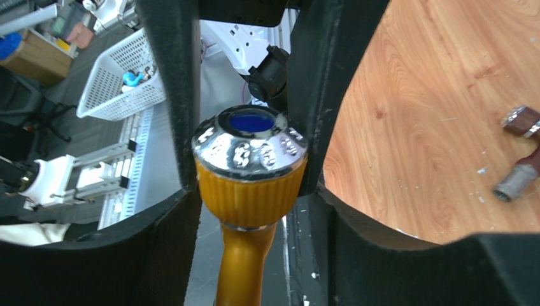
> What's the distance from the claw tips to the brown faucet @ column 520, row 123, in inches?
Something like 15.9 inches.
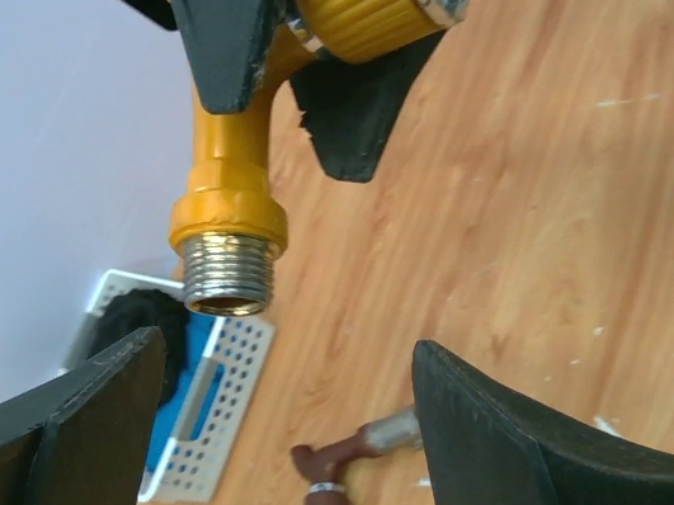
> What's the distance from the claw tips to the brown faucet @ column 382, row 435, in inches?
Something like 11.7 inches.
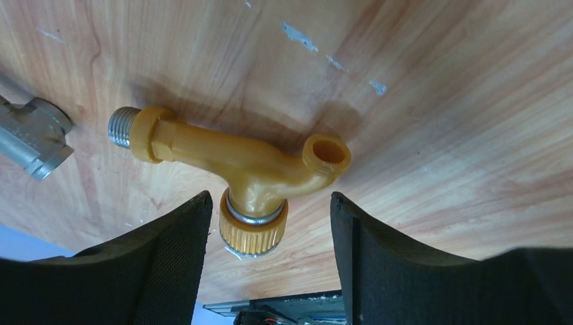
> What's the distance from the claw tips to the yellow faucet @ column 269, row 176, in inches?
Something like 1.0 inches.
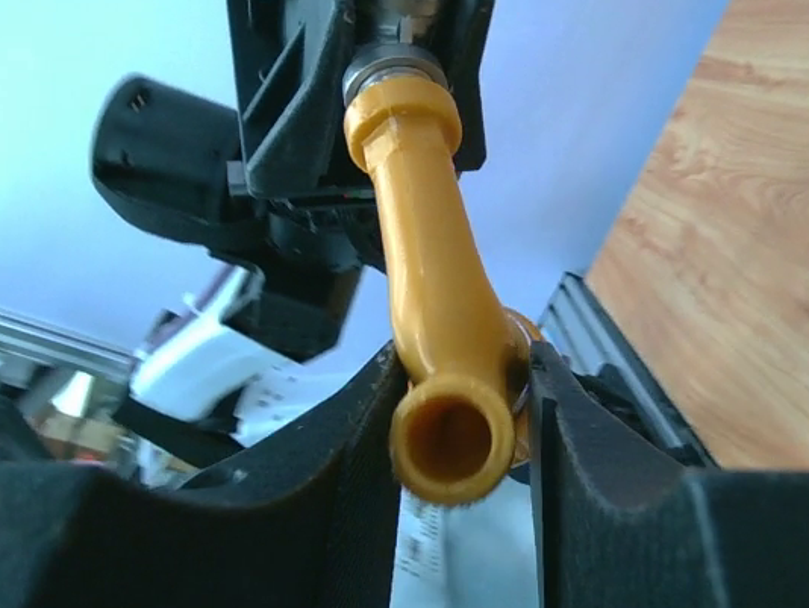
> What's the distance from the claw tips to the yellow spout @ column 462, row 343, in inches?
Something like 1.1 inches.
